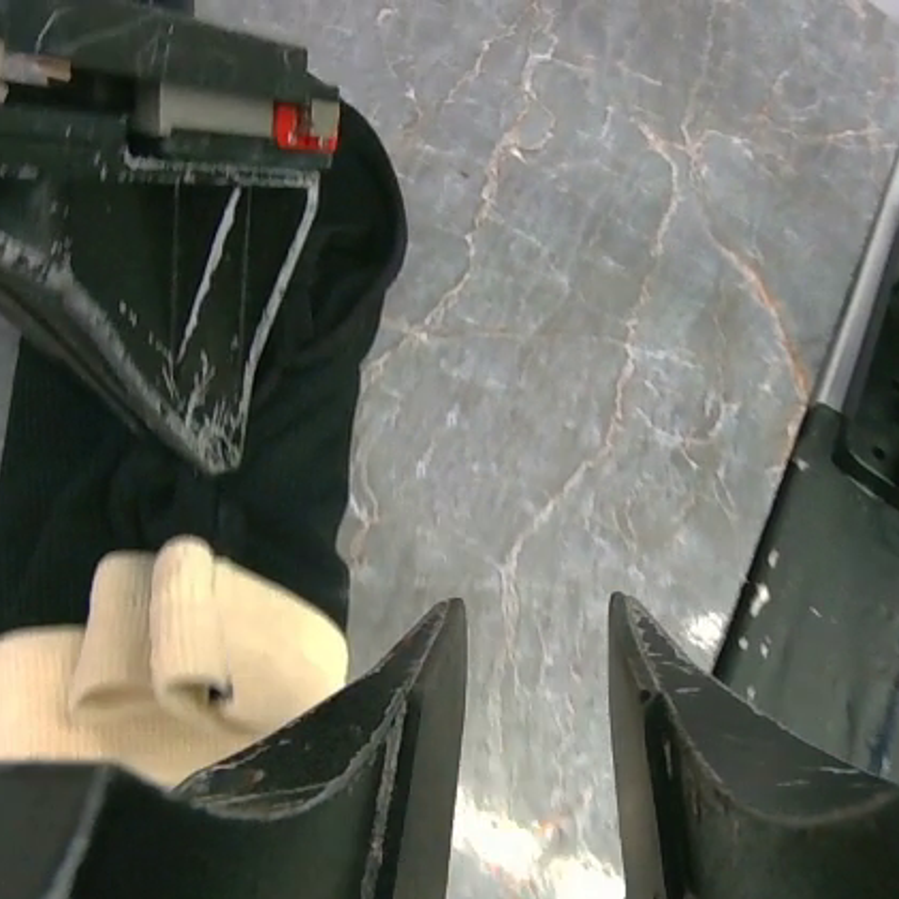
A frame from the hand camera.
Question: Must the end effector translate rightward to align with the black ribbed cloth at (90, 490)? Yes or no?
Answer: No.

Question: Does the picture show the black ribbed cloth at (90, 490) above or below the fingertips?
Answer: Above.

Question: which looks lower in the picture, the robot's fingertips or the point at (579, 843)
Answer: The point at (579, 843).

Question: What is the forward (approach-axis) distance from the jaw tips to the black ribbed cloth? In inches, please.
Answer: 2.0 in.

